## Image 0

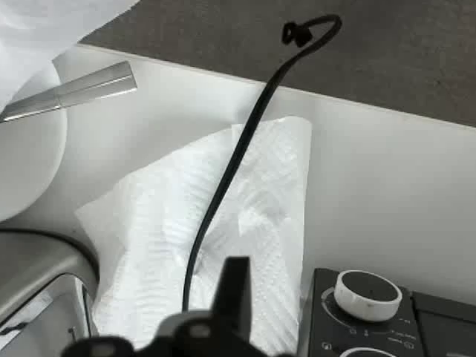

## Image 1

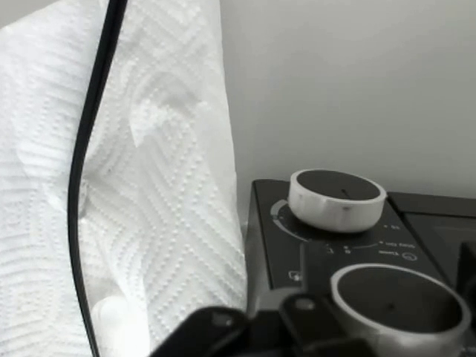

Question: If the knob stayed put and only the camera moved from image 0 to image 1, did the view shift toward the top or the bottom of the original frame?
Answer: the bottom

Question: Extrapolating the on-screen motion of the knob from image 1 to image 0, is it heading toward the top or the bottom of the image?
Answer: the bottom

